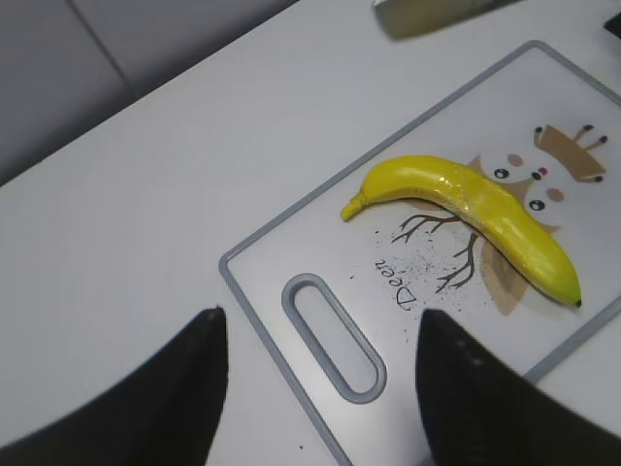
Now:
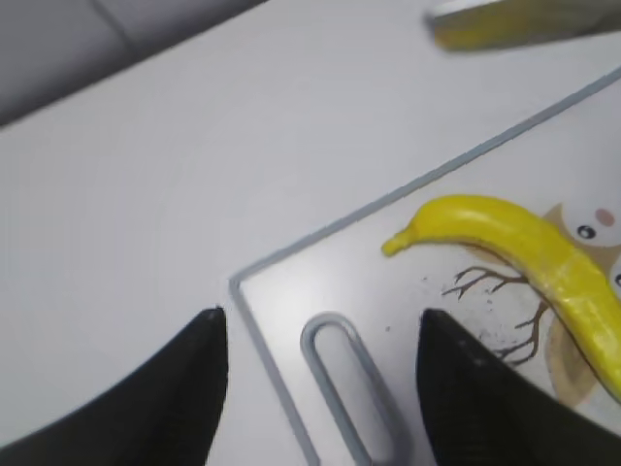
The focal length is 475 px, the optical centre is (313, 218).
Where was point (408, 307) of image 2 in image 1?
[366, 256]
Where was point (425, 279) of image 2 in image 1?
[378, 232]
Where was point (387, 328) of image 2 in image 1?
[351, 277]
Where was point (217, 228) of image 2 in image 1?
[205, 225]
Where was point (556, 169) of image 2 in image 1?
[470, 131]
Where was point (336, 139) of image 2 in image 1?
[293, 140]
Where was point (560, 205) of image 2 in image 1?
[479, 156]
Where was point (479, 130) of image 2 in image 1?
[406, 114]
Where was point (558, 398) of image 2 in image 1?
[499, 306]
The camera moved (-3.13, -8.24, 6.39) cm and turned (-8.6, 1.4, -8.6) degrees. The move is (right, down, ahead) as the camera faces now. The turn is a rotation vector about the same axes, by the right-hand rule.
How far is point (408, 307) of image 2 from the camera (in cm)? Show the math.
Same point in image 1: (366, 256)
Lens distortion: small
Without the rotation = (366, 256) rotated by (8.6, -1.4, 8.6) degrees = (353, 191)
Shift in y = 191 − 307 = -116 px
Pixels from centre = 191 − 218 = -27 px
Depth = (focal length × move down − pixels from centre × move ahead) / shift = (475 × (-8.24) − (-27) × 6.39) / (-116) = (-3914 − (-172.53)) / (-116) = -3741.47 / (-116) = 32.3 cm
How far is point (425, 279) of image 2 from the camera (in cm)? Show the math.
Same point in image 1: (378, 232)
Lens distortion: small
Without the rotation = (378, 232) rotated by (8.6, -1.4, 8.6) degrees = (369, 170)
Shift in y = 170 − 279 = -109 px
Pixels from centre = 170 − 218 = -48 px
Depth = (focal length × move down − pixels from centre × move ahead) / shift = (475 × (-8.24) − (-48) × 6.39) / (-109) = (-3914 − (-306.72)) / (-109) = -3607.28 / (-109) = 33.1 cm
